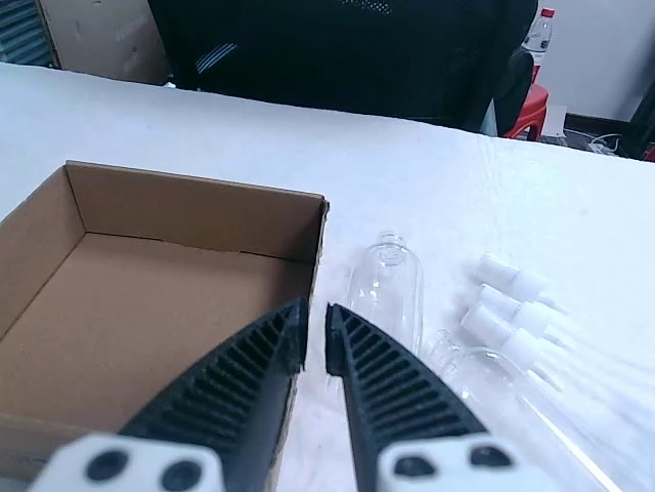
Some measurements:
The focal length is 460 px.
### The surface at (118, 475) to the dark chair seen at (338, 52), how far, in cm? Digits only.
52.0

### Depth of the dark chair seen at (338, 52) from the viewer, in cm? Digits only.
52.3

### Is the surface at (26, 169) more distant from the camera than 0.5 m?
no

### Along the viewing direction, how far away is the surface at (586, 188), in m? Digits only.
0.389

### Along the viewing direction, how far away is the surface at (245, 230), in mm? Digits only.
275

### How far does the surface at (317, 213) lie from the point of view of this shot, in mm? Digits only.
260

